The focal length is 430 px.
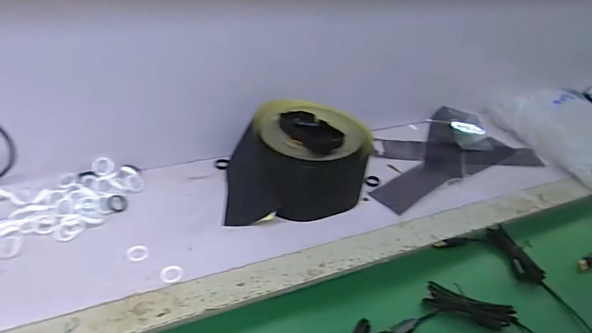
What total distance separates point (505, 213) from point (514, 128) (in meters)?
0.315

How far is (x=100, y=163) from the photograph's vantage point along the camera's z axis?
2.120 ft

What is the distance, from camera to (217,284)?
520 mm

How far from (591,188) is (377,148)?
16.41 inches

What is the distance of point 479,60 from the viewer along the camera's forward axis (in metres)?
1.107

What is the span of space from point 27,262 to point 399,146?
620 mm

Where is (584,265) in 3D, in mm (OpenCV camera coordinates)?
(408, 140, 615)

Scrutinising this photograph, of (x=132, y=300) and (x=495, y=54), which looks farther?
(x=495, y=54)

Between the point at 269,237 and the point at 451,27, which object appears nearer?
the point at 269,237

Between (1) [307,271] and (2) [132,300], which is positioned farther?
(1) [307,271]

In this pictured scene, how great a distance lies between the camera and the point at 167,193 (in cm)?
65.0

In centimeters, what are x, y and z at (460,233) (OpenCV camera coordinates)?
(24.4, 9.9, 64.6)

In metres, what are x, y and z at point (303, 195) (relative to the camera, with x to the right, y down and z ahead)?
(0.010, 0.039, 0.600)

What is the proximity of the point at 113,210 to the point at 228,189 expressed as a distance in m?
0.166

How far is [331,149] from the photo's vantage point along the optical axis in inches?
23.32

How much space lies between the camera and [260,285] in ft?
1.732

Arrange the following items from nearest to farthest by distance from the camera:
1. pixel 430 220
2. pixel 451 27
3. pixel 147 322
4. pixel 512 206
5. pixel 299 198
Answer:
pixel 147 322 → pixel 299 198 → pixel 430 220 → pixel 512 206 → pixel 451 27

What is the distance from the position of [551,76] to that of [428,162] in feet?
1.353

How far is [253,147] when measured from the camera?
0.638 meters

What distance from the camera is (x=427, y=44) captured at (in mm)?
1231

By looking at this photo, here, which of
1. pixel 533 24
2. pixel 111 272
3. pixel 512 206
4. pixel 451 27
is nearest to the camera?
pixel 111 272

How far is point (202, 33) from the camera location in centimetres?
73.7

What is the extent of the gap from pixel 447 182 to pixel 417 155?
3.51 inches
